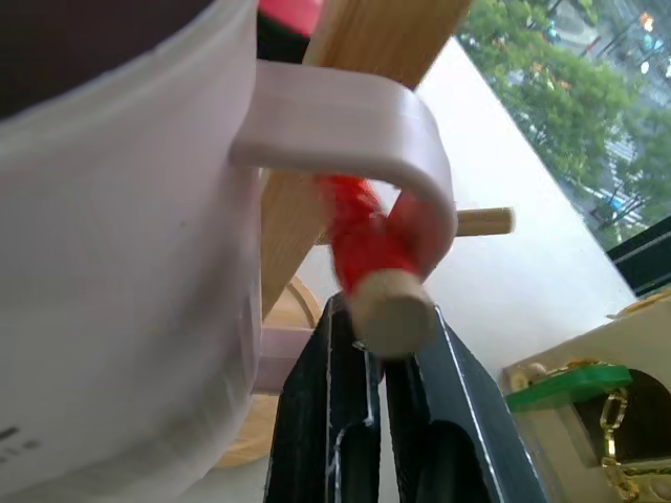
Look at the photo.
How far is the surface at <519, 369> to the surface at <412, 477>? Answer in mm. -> 258
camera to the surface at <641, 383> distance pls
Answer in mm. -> 206
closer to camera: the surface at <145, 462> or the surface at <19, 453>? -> surface at <19, 453>
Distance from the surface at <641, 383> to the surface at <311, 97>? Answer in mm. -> 233
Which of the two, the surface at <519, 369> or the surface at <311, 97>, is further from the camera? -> surface at <519, 369>
